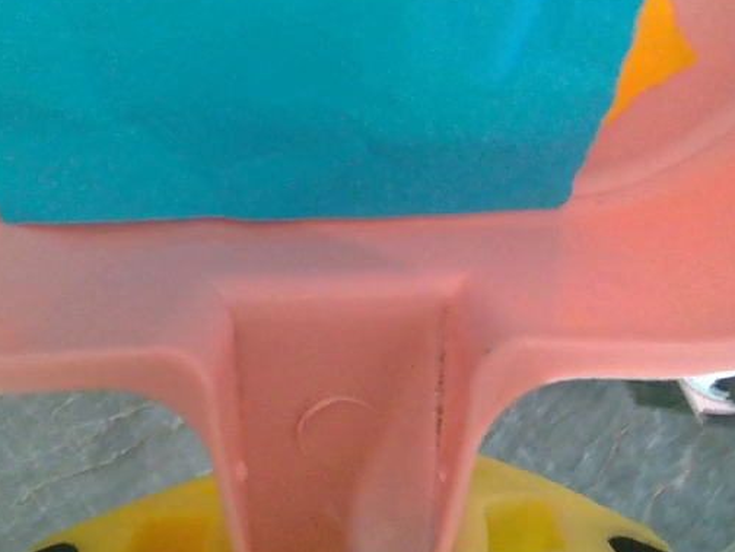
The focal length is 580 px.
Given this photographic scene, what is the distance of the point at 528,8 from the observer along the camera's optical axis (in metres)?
0.07

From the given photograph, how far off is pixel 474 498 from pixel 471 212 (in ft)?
0.12

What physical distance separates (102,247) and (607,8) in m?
0.06

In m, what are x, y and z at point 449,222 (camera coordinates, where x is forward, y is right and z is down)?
(0.071, 0.010, -0.007)

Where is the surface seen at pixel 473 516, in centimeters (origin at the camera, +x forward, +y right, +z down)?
(7.0, 1.3, 2.9)

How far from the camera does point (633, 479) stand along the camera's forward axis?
49.1cm

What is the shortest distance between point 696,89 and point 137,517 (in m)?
0.09

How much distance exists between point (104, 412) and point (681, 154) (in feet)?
1.12

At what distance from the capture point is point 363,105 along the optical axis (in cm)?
6.7

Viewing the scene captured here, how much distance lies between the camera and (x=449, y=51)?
6.6 cm

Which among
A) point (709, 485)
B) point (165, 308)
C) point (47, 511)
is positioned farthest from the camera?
point (709, 485)

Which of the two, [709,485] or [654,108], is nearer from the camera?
[654,108]

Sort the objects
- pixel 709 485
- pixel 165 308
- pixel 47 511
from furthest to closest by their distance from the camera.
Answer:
1. pixel 709 485
2. pixel 47 511
3. pixel 165 308

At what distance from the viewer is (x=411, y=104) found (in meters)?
0.07

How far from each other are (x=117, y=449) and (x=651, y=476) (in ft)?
1.40

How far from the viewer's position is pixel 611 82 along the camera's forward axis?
0.07m

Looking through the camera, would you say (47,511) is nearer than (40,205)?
No

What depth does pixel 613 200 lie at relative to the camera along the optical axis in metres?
0.07

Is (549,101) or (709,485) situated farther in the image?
(709,485)

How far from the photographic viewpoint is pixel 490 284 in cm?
6.1

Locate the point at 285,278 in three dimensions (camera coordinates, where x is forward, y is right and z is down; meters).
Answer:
(0.060, -0.009, 0.000)

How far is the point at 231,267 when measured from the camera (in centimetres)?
6.1
